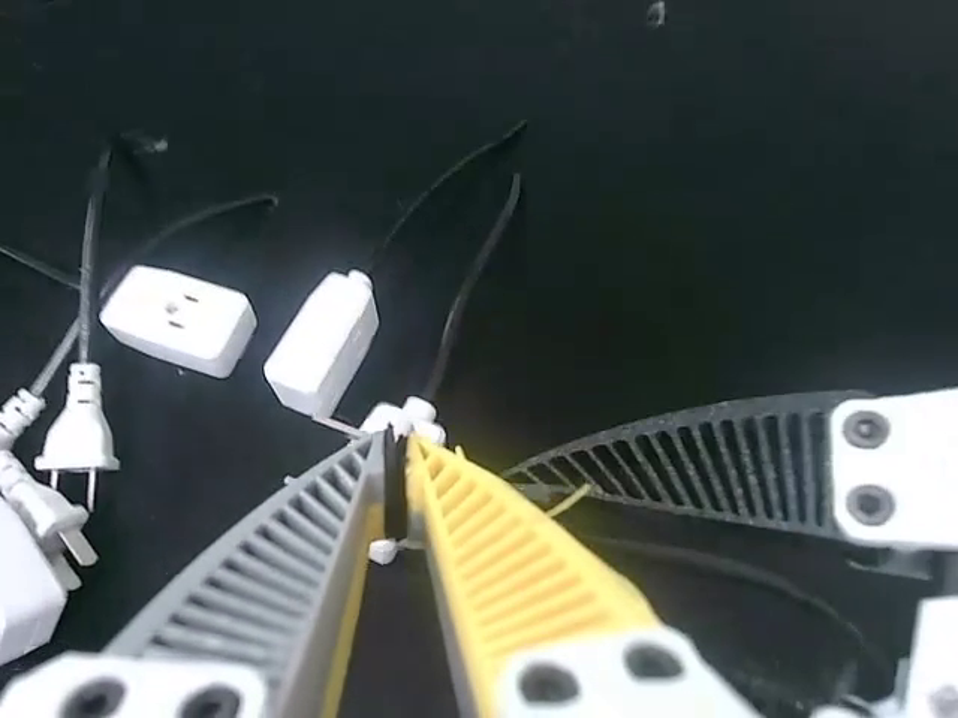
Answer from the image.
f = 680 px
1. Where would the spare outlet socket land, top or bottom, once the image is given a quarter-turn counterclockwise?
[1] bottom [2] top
1
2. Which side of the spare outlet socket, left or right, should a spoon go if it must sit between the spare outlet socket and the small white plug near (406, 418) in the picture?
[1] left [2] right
2
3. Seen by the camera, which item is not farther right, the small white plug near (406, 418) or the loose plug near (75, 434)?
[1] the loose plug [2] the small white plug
1
